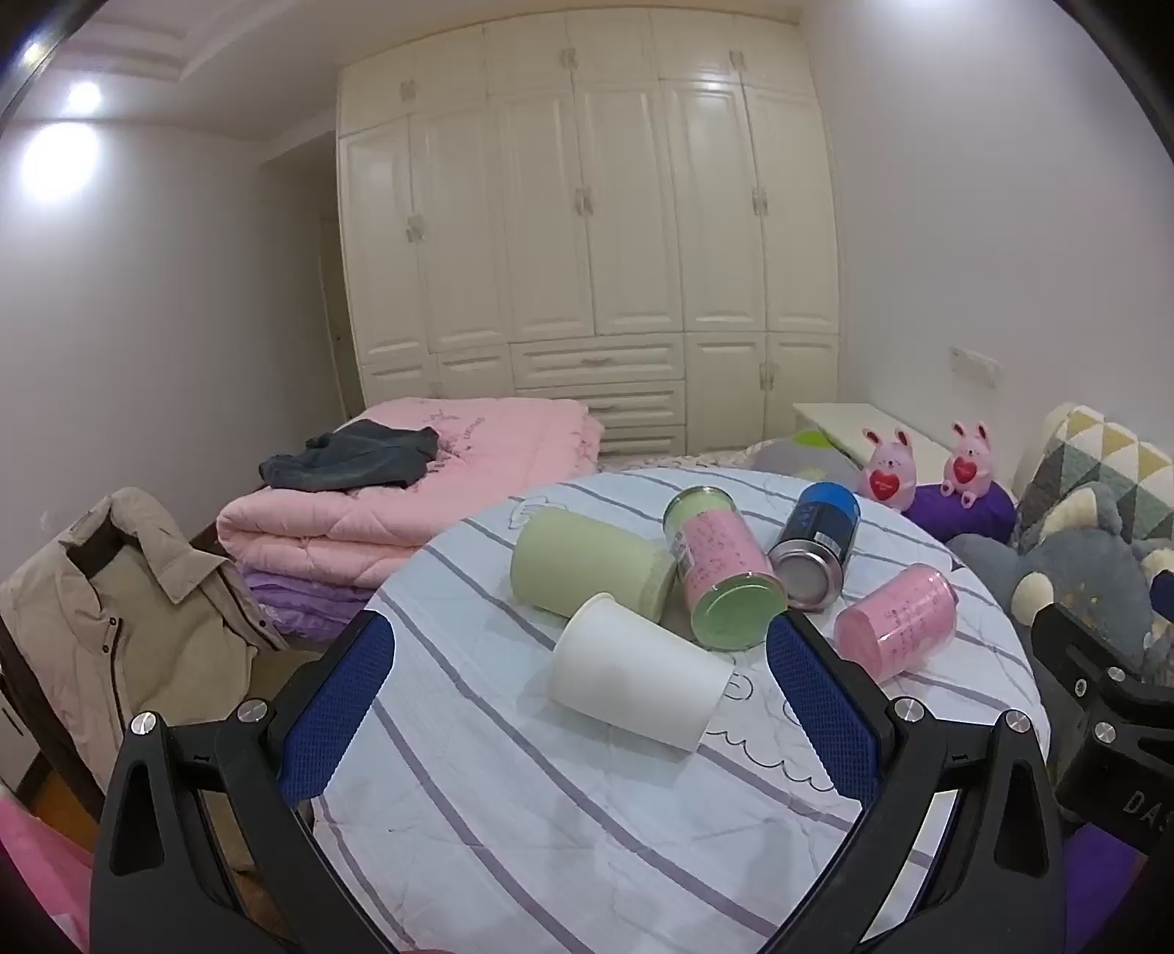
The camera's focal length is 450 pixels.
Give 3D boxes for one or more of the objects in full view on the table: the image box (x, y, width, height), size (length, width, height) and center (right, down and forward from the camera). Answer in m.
- white paper cup: [548, 594, 186, 157], [0.081, 0.048, 0.064], [0.028, 0.111, 0.212] m

